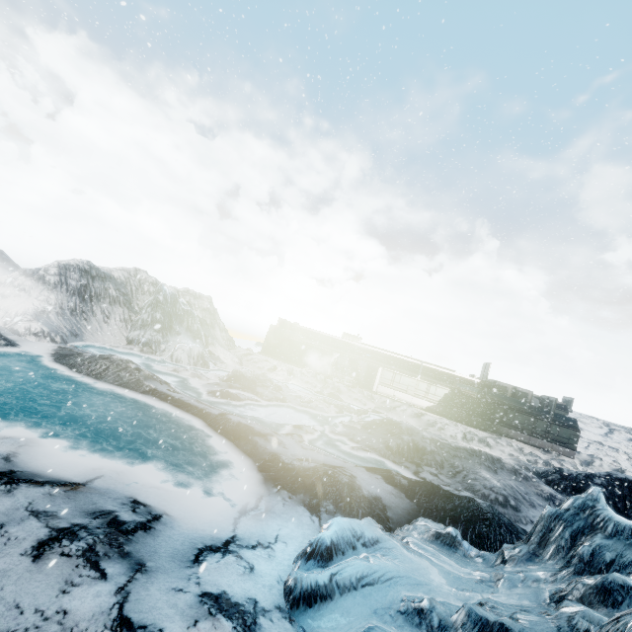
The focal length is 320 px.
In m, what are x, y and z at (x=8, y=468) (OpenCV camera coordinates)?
(-6.64, 3.29, 6.82)

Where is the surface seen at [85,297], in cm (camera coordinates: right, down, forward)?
(-1686, -134, 2311)

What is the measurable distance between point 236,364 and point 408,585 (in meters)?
25.4

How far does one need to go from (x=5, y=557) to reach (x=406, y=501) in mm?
9865

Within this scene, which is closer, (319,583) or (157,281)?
(319,583)

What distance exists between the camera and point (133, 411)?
12.7m

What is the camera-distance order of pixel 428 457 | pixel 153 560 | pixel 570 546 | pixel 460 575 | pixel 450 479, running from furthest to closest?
pixel 428 457 → pixel 450 479 → pixel 460 575 → pixel 570 546 → pixel 153 560

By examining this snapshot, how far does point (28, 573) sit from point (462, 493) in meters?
11.5

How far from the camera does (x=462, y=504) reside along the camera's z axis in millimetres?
10305

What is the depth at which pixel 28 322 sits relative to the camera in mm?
17703

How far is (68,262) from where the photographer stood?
22.7 m

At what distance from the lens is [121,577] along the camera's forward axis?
486cm

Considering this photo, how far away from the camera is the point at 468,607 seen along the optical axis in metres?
4.72

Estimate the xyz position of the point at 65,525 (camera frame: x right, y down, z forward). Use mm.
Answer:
(-4348, 3645, 5488)

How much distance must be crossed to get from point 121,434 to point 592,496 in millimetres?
12743

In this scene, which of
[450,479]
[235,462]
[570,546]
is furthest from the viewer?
[450,479]

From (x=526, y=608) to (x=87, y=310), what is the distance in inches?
1069

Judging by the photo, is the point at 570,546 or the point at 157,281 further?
the point at 157,281

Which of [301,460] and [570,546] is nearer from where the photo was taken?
[570,546]

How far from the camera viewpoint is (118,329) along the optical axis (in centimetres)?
2427

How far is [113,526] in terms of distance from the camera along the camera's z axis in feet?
19.3

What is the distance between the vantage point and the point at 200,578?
536cm

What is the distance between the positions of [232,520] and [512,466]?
1665 cm
